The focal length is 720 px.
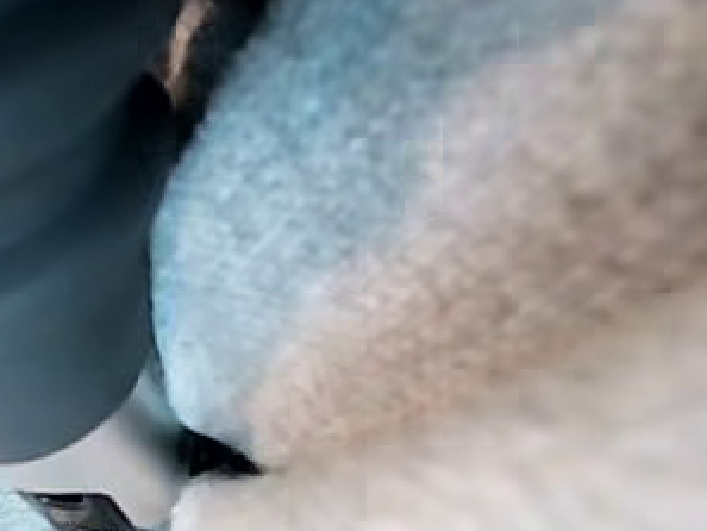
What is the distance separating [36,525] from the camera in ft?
0.303

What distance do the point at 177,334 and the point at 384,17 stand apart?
33 millimetres

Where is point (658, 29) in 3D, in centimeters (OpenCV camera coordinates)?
(2.0, -1.6, 5.5)

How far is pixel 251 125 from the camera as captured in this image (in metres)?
0.063

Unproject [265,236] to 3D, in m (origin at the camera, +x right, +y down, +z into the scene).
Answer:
(-0.008, -0.002, 0.063)

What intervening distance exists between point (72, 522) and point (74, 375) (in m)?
0.029

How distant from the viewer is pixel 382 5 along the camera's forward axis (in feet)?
0.202

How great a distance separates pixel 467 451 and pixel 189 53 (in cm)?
4.3

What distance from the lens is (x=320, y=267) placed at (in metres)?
0.062

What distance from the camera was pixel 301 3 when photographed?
63mm

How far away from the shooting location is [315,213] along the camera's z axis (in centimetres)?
6.2

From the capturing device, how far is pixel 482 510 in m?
0.051

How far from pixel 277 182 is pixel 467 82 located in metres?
0.017

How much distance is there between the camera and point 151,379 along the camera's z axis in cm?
7.3

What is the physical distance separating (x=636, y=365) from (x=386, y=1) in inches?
1.32

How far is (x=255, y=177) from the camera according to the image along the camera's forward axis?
0.206 ft

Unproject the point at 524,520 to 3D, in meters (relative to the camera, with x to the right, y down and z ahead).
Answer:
(0.011, 0.016, 0.049)
